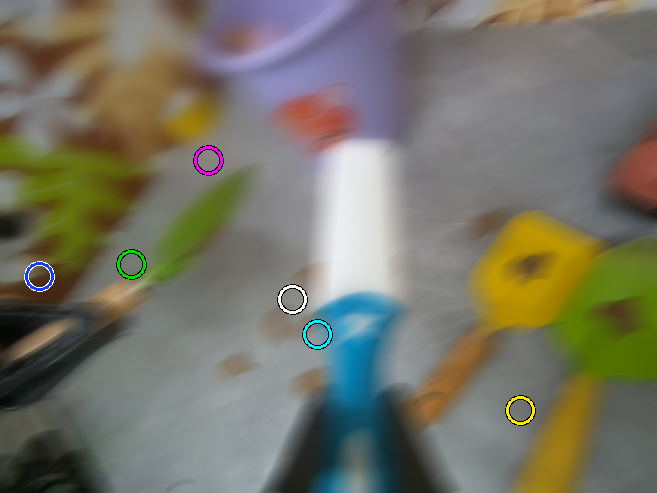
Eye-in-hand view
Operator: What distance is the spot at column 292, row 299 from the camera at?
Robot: 13.1 inches
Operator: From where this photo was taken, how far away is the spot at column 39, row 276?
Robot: 21.1 inches
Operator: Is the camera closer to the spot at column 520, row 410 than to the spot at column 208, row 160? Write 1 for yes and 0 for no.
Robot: 1
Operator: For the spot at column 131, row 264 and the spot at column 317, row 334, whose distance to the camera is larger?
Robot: the spot at column 131, row 264
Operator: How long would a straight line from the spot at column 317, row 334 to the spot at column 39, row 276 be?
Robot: 21.7 inches
